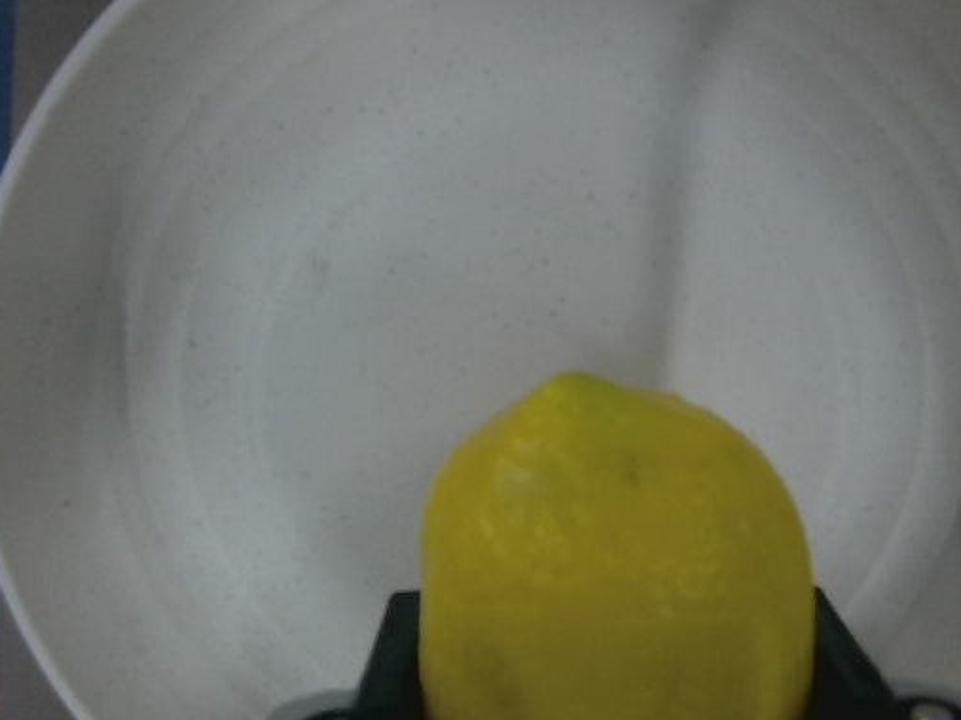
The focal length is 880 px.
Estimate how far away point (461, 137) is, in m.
0.160
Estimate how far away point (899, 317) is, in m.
0.164
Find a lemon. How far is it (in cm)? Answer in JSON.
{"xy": [616, 586], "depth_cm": 12.4}
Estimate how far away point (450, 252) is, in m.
0.165
